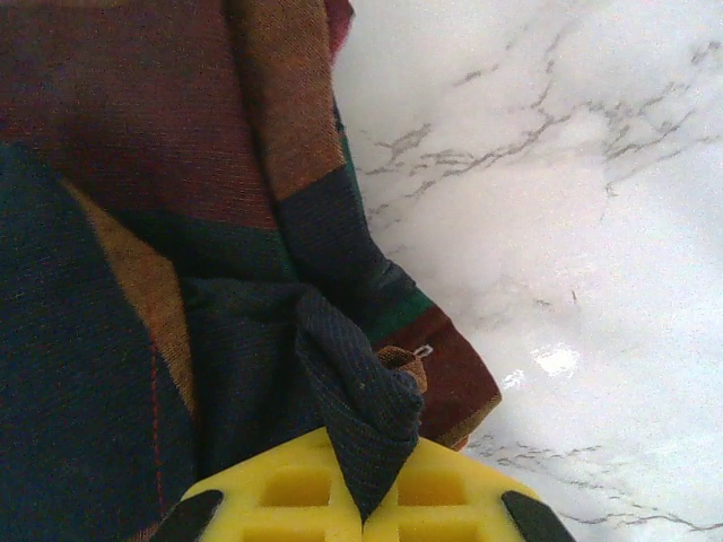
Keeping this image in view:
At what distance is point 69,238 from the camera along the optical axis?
89 millimetres

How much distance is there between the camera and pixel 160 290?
0.096 m

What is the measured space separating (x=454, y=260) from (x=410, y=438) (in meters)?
0.091

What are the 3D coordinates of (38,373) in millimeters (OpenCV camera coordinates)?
(-57, 17, 78)

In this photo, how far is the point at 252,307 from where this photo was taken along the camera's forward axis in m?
0.095

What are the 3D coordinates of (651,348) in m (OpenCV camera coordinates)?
(0.099, 0.025, 0.150)

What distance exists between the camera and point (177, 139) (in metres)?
0.095

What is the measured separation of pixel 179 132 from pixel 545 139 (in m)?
0.107

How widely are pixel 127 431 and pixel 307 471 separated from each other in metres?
0.038

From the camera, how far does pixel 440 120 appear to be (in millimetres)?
140

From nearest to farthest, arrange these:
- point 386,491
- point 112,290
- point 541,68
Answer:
point 386,491 → point 112,290 → point 541,68

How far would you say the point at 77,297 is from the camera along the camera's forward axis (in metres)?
0.085

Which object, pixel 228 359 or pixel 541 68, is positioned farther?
pixel 541 68

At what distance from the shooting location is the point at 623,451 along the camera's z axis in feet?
0.521

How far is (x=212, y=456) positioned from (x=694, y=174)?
159 mm

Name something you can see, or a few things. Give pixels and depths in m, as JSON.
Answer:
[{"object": "shirt", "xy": [148, 182], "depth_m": 0.098}]

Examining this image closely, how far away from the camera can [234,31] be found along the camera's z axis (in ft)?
0.321

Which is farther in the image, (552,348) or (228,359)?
(552,348)
